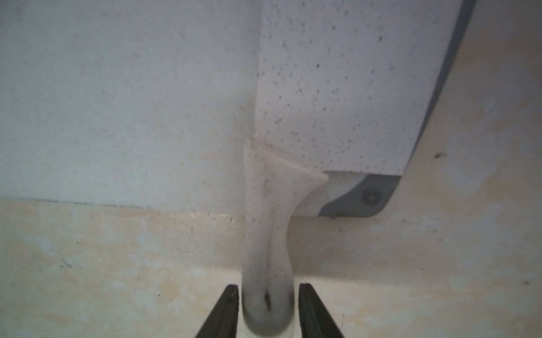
Prompt: Do I correct left or right to get aligned with the knife near column 322, row 102?
Response: right

Prompt: Do I correct left or right to get aligned with the cutting board near column 117, row 102?
Response: left

Prompt: How deep is the cutting board near column 117, row 102 relative to the fingertips, in the gripper's pointing direction, in cm?
Response: 1.9

Prompt: I need the approach-axis distance from the fingertips to the knife near column 322, row 102. (Unit: cm)
Response: 1.2

